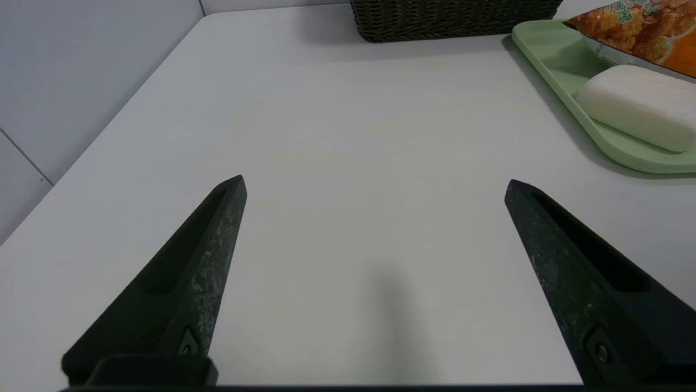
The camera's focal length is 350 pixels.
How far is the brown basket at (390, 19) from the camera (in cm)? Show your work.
True size: about 20.0 cm
Edge pixels: (355, 21), (525, 21)
Size in pixels = 525 - 355 = 170 px
Depth = focal length * true size / size in pixels = 350 * 20.0 / 170 = 41.2 cm
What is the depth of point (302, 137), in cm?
29.7
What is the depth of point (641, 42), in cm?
29.3
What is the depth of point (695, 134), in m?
0.233
